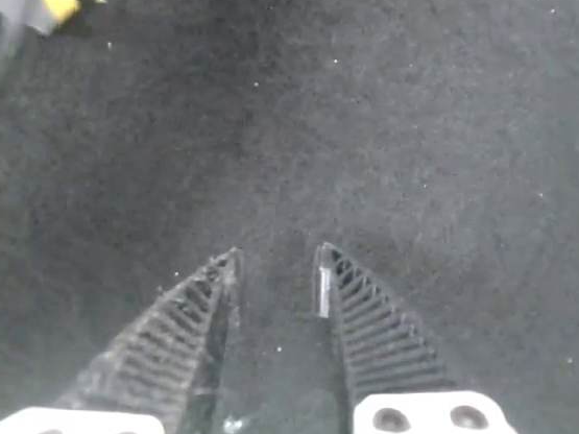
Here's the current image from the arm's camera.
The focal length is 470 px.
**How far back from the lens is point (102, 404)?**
Roughly 8.1 cm

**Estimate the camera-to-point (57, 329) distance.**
Roughly 14.1 cm

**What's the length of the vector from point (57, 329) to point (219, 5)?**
Roughly 10.7 cm

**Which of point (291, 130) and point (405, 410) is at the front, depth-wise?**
Point (405, 410)

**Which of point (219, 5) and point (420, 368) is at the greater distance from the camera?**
Point (219, 5)

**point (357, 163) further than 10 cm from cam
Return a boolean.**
True

